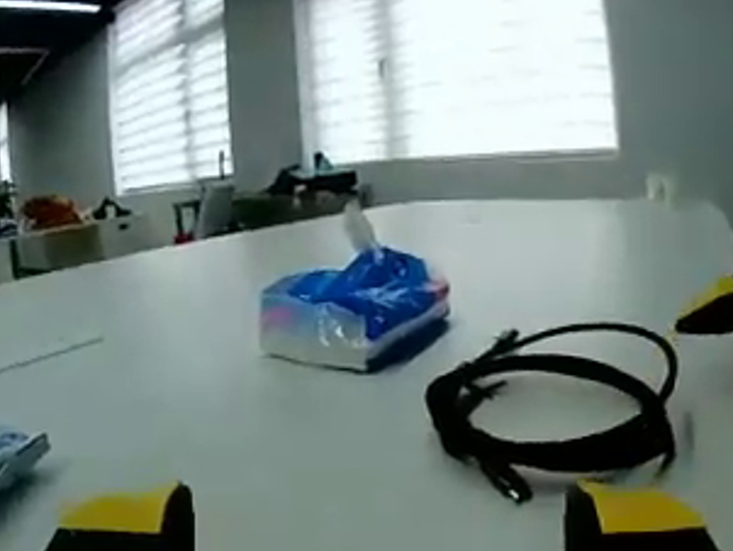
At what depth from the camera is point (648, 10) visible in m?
1.786

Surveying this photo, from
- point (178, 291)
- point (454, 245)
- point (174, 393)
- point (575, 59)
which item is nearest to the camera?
point (174, 393)

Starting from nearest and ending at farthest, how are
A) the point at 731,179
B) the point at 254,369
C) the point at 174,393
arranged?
the point at 174,393, the point at 254,369, the point at 731,179

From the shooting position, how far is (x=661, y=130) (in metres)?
1.886

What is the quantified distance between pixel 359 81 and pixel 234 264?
2.230 meters

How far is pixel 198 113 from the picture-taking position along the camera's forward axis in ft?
12.174

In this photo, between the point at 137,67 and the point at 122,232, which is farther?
the point at 137,67

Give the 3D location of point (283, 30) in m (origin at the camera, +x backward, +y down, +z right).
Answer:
(-3.002, -1.545, -0.543)

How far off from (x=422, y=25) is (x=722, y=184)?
1.691 m

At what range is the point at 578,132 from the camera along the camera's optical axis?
2.133 metres

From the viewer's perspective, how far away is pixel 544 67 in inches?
85.04

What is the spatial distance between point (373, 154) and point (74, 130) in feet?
12.337

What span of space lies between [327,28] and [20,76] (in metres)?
4.659

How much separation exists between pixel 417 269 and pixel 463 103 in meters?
2.214

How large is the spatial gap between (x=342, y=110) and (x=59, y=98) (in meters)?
3.946

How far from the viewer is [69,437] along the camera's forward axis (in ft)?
0.896

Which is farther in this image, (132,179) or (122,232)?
(132,179)

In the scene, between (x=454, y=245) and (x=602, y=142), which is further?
(x=602, y=142)

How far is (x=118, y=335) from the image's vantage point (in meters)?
0.484

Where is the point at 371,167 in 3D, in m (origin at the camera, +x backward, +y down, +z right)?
(-2.810, -0.595, 0.024)

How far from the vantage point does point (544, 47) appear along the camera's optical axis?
2136 mm

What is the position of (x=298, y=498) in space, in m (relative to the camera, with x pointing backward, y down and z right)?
(-0.217, 0.100, -0.031)

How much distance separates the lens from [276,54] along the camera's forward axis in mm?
3074
